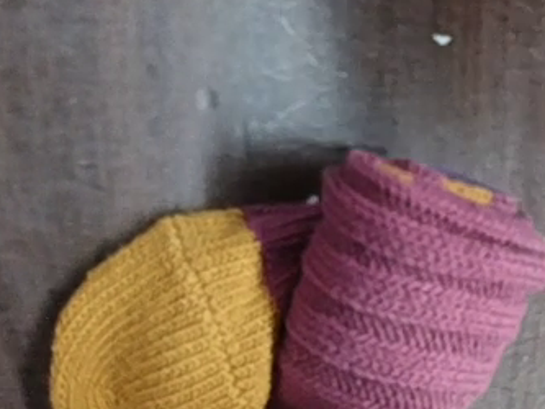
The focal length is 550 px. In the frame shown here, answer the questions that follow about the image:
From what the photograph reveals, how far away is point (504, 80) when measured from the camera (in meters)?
0.117

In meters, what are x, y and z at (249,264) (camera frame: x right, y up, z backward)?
(-0.004, -0.009, -0.087)

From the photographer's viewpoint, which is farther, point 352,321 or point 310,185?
point 310,185

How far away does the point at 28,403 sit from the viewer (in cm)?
8.8

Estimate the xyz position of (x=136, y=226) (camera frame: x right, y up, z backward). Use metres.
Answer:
(-0.023, -0.004, -0.091)

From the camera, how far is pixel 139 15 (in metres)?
0.085

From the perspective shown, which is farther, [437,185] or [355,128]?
[355,128]

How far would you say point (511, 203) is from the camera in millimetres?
83

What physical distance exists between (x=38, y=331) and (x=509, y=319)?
77mm

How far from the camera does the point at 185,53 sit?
8.9 cm

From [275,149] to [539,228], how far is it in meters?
0.076

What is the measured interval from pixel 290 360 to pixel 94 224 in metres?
0.038

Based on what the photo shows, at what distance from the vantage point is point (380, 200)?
7.6 centimetres

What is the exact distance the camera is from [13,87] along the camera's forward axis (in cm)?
7.9

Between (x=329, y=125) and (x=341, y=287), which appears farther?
(x=329, y=125)

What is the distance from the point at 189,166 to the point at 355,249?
3.3 centimetres

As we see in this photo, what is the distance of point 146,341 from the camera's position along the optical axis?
8.5 centimetres

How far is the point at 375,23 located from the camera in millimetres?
101

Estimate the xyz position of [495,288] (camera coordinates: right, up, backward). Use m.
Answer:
(0.032, -0.013, -0.076)

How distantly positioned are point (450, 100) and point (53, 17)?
0.080 m
